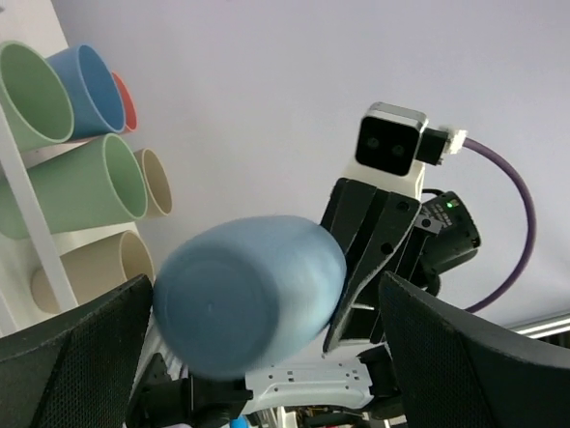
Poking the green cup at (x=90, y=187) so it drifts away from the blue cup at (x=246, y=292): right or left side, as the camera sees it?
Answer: right
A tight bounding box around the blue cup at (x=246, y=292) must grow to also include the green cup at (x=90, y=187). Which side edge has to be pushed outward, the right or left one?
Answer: left
